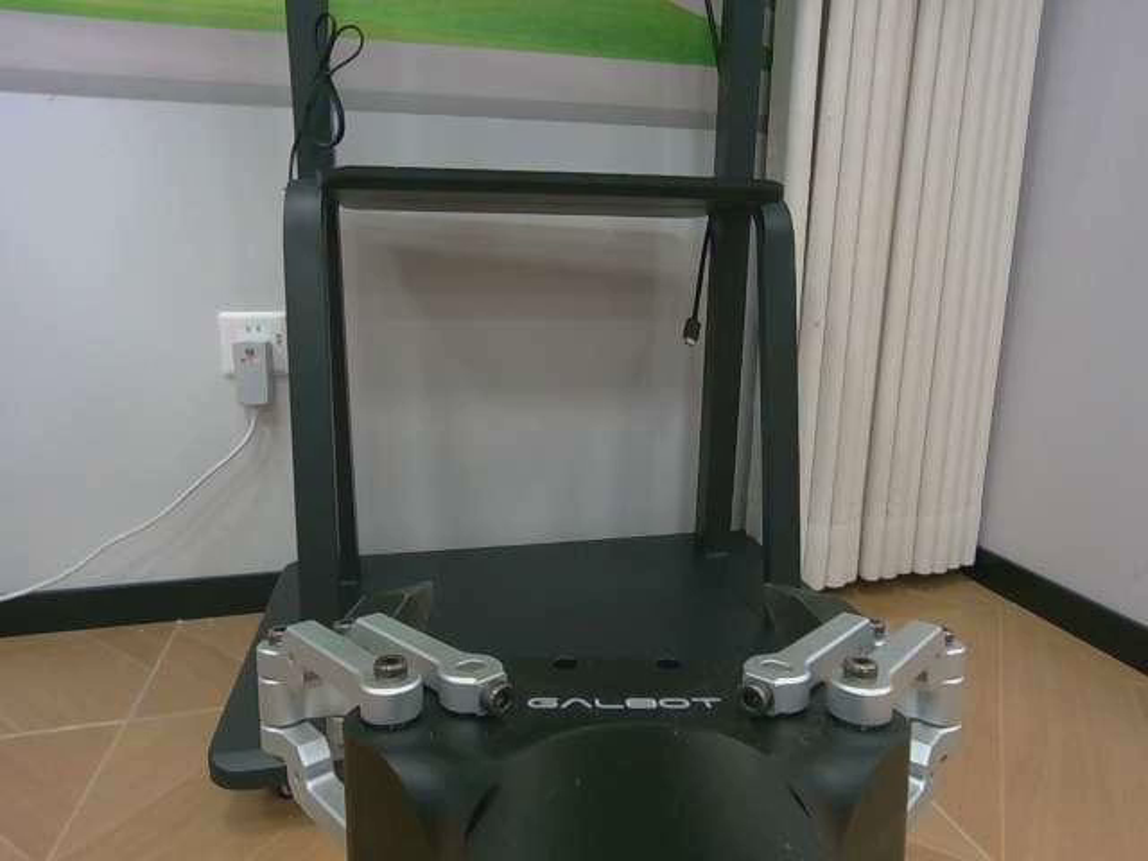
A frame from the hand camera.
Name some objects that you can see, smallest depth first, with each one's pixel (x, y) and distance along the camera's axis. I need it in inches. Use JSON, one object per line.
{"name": "black cable", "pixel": [327, 31], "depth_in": 30.3}
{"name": "white charger plug", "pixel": [252, 359], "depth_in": 35.8}
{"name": "black metal rolling stand", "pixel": [695, 594], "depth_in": 36.0}
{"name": "white wall socket", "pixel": [234, 327], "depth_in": 36.3}
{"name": "cream pleated curtain", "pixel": [899, 158], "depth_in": 37.3}

